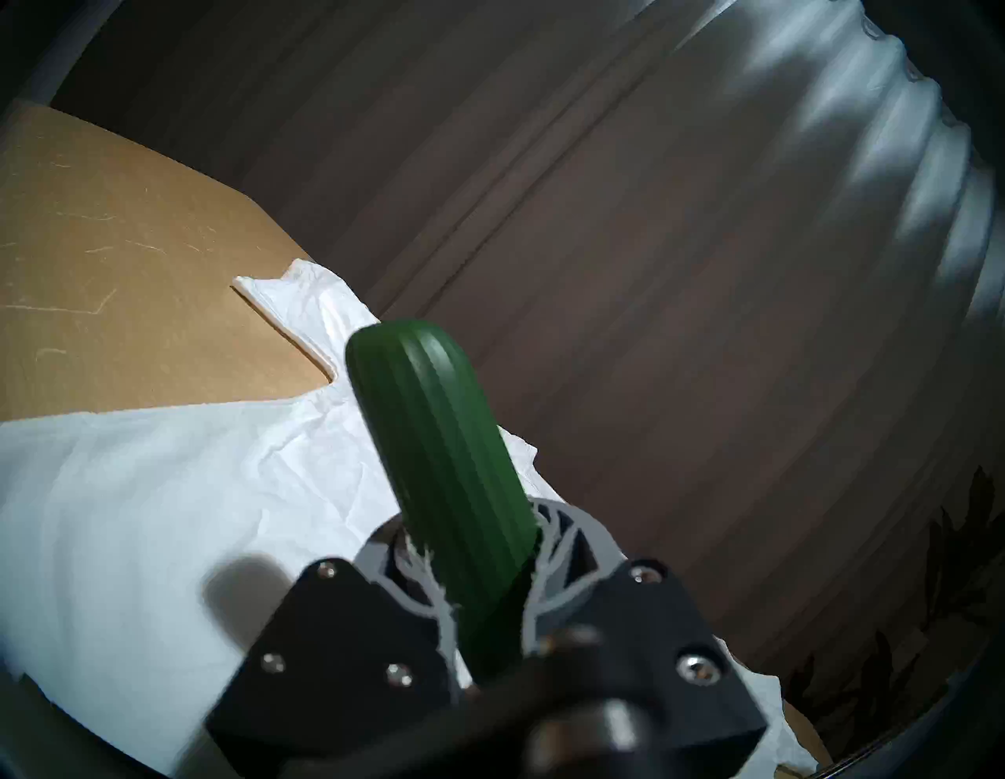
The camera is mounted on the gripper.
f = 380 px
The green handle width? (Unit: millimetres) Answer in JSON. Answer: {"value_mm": 29}
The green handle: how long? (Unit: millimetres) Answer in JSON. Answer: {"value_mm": 72}
